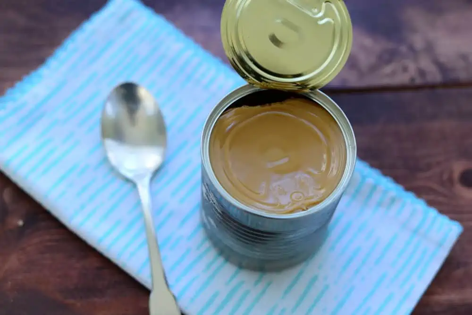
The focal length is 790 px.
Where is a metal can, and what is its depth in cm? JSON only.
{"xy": [262, 226], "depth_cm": 36.6}
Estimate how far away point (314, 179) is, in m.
0.378
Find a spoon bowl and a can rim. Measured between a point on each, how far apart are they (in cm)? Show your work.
Spoon bowl: at (133, 131), depth: about 44.8 cm
Can rim: at (323, 104), depth: about 38.6 cm
Offset across the image: about 10.2 cm
Depth offset = 44.8 - 38.6 = 6.2 cm
Total distance = sqrt(offset across the image^2 + depth offset^2) = sqrt(10.2^2 + 6.2^2) = 11.9 cm
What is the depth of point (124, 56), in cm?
48.0
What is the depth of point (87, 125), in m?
0.459
